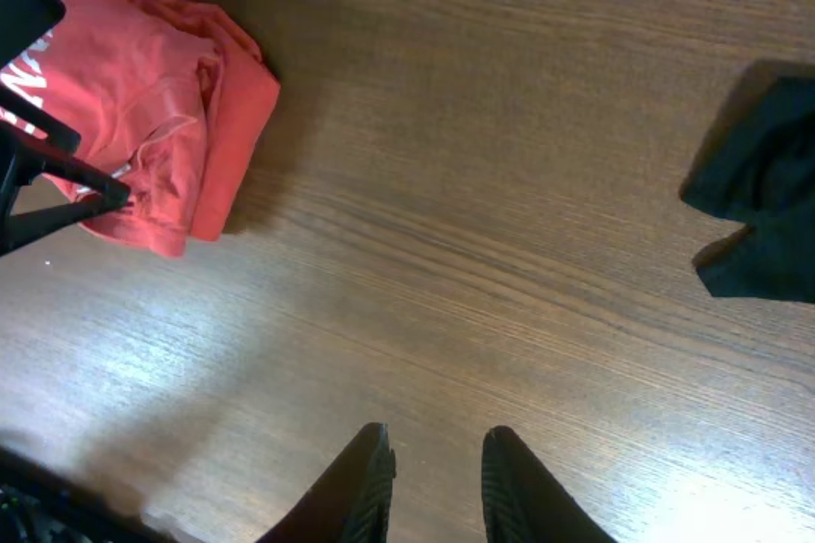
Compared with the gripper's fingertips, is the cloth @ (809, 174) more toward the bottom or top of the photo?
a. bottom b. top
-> b.
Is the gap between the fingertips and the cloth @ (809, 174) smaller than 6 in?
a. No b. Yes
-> a.
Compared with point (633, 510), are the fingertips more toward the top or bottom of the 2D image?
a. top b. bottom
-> a.
